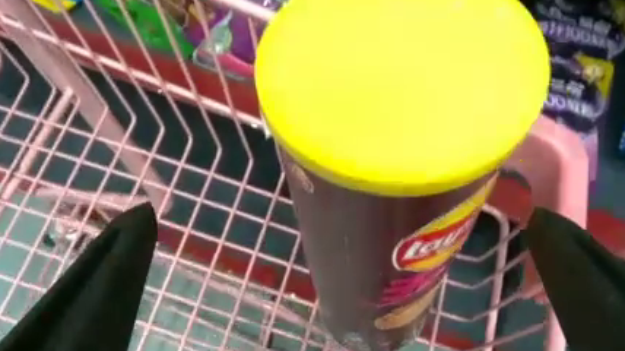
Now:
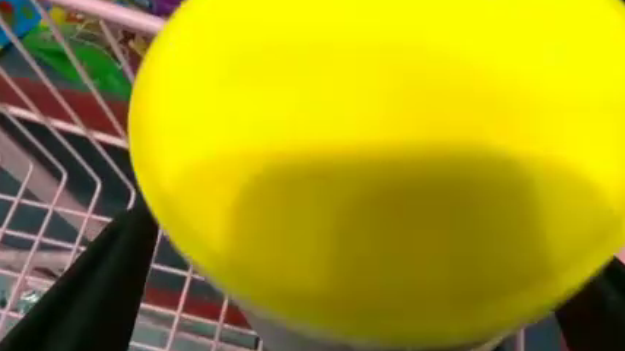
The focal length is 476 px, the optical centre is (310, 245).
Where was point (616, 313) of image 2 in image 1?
on the gripper
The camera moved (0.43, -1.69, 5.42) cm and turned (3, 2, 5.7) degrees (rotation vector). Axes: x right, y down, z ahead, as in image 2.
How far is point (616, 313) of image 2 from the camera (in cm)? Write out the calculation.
Match in image 1: it moves with the camera, so can't triangulate
Depth by eye ≈ 9.0 cm
